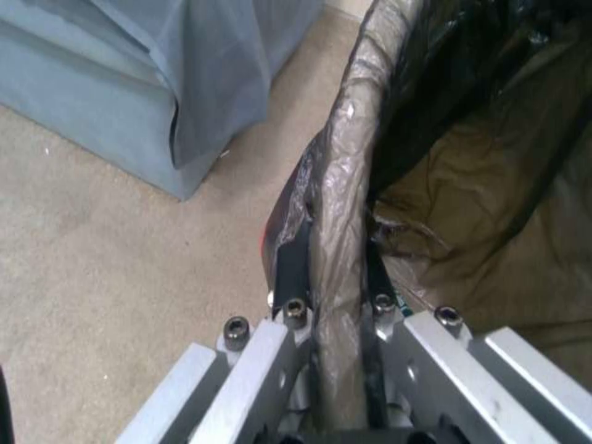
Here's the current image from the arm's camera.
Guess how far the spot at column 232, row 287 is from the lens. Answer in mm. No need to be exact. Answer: 464 millimetres
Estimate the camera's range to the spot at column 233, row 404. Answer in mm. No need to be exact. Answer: 70 millimetres
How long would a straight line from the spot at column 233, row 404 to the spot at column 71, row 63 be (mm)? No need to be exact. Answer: 470 millimetres
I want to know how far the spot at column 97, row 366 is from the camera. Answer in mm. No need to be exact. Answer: 383 millimetres
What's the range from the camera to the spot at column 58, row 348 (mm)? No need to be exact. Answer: 384 millimetres
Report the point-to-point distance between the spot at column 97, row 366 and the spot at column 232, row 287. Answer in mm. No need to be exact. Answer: 187 millimetres
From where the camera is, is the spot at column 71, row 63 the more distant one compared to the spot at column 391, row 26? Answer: Yes
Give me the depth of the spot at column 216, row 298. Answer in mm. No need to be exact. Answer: 452 millimetres
